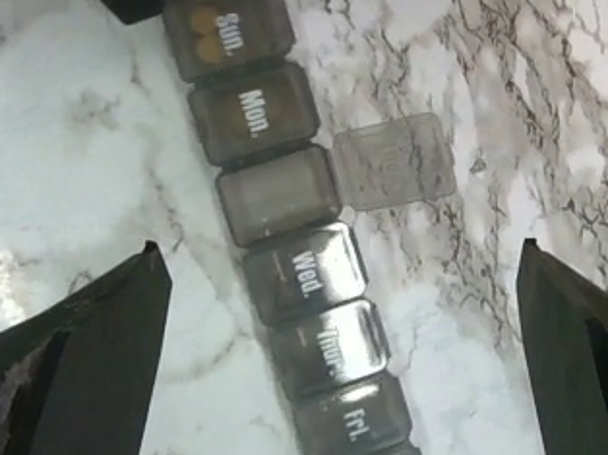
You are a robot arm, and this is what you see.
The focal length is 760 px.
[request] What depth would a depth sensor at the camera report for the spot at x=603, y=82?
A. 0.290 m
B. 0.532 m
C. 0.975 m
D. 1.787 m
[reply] A.
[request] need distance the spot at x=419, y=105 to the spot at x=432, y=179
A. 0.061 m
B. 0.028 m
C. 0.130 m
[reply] B.
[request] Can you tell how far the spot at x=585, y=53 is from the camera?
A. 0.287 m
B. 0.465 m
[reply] A.
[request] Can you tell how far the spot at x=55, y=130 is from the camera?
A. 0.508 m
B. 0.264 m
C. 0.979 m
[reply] B.
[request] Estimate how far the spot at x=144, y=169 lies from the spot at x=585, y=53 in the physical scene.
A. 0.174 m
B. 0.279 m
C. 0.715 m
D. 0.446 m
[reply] A.
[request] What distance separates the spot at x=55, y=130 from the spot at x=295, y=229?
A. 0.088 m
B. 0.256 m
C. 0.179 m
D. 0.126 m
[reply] A.
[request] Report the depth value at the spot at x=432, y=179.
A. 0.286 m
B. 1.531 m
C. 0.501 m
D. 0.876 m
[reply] A.
